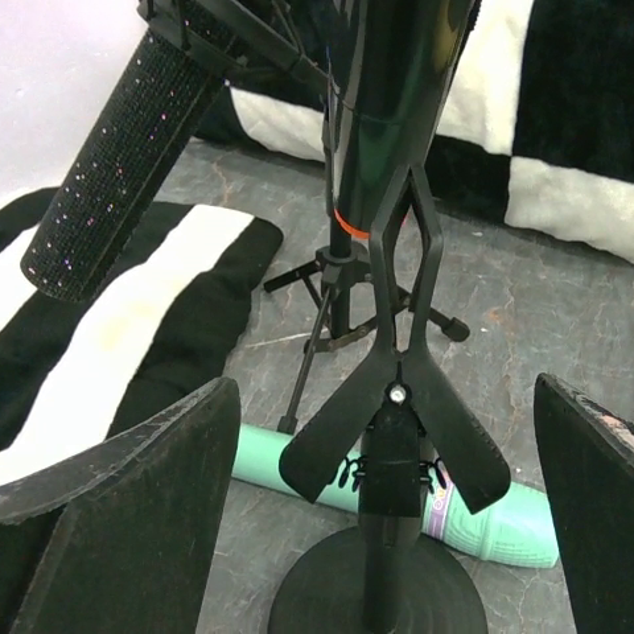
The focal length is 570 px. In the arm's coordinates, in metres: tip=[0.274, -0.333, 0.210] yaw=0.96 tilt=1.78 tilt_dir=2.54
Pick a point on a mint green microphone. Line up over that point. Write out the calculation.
Mint green microphone: at (492, 526)
Going straight down, the gripper lands at: (385, 390)
Gap right in the image ≈ 0.060 m
Gap up in the image ≈ 0.060 m, ignoring height (the point only appears below the landing spot because of the viewpoint)
Image right, in the arm's axes = (cos(yaw), sin(yaw)) = (cos(0.96), sin(0.96)) = (0.574, 0.819)
Image up, in the arm's axes = (-sin(yaw), cos(yaw)) = (-0.819, 0.574)
Move = gap right * image right + gap up * image up = 0.060 * (0.574, 0.819) + 0.060 * (-0.819, 0.574) = (-0.015, 0.084) m
Goal = tip + move = (0.274, -0.333) + (-0.015, 0.084) = (0.259, -0.249) m
Length of the move = sqrt((-0.015)^2 + 0.084^2) = 0.085 m
Lined up already (within 0.02 m)? 0.085 >= 0.02, so no
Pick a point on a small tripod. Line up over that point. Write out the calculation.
Small tripod: at (342, 284)
Going straight down, the gripper lands at: (385, 390)
Gap right in the image ≈ -0.027 m
Gap up in the image ≈ 0.204 m
Image right, in the arm's axes = (cos(yaw), sin(yaw)) = (cos(0.96), sin(0.96)) = (0.574, 0.819)
Image up, in the arm's axes = (-sin(yaw), cos(yaw)) = (-0.819, 0.574)
Move = gap right * image right + gap up * image up = -0.027 * (0.574, 0.819) + 0.204 * (-0.819, 0.574) = (-0.183, 0.095) m
Goal = tip + move = (0.274, -0.333) + (-0.183, 0.095) = (0.091, -0.238) m
Length of the move = sqrt((-0.183)^2 + 0.095^2) = 0.206 m
Lined up already (within 0.02 m)? 0.206 >= 0.02, so no
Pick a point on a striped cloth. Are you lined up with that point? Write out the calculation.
Striped cloth: at (23, 357)
Going straight down, the gripper lands at: (385, 390)
Gap right in the image ≈ -0.235 m
Gap up in the image ≈ 0.170 m
Image right, in the arm's axes = (cos(yaw), sin(yaw)) = (cos(0.96), sin(0.96)) = (0.574, 0.819)
Image up, in the arm's axes = (-sin(yaw), cos(yaw)) = (-0.819, 0.574)
Move = gap right * image right + gap up * image up = -0.235 * (0.574, 0.819) + 0.170 * (-0.819, 0.574) = (-0.274, -0.095) m
Goal = tip + move = (0.274, -0.333) + (-0.274, -0.095) = (0.000, -0.428) m
Length of the move = sqrt((-0.274)^2 + (-0.095)^2) = 0.290 m
Lined up (within 0.02 m)? 0.290 >= 0.02, so no
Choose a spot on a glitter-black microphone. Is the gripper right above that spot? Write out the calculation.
Glitter-black microphone: at (118, 145)
Going straight down, the gripper lands at: (385, 390)
Gap right in the image ≈ -0.124 m
Gap up in the image ≈ 0.150 m
Image right, in the arm's axes = (cos(yaw), sin(yaw)) = (cos(0.96), sin(0.96)) = (0.574, 0.819)
Image up, in the arm's axes = (-sin(yaw), cos(yaw)) = (-0.819, 0.574)
Move = gap right * image right + gap up * image up = -0.124 * (0.574, 0.819) + 0.150 * (-0.819, 0.574) = (-0.194, -0.015) m
Goal = tip + move = (0.274, -0.333) + (-0.194, -0.015) = (0.080, -0.348) m
Length of the move = sqrt((-0.194)^2 + (-0.015)^2) = 0.195 m
Lined up (within 0.02 m)? 0.195 >= 0.02, so no
